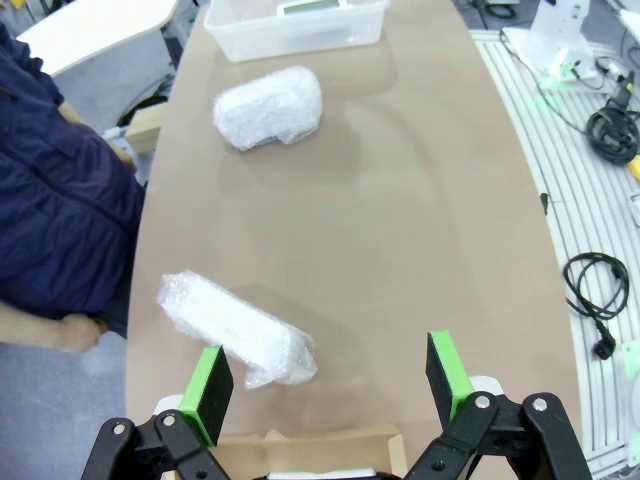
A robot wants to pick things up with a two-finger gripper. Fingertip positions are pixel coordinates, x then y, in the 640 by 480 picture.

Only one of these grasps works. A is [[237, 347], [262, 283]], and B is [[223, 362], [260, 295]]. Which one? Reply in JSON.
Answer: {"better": "B", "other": "finger_hits_object"}

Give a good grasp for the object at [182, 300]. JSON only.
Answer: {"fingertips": [[217, 355], [250, 294]]}

